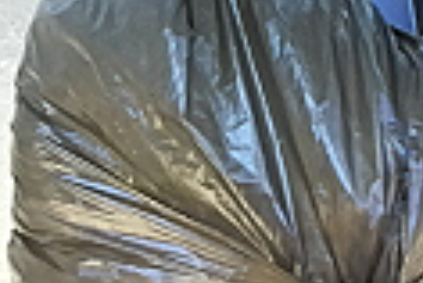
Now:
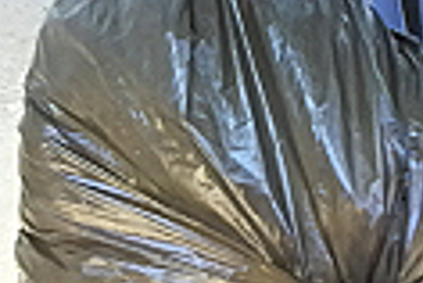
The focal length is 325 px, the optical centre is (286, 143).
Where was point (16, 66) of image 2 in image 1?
[5, 19]
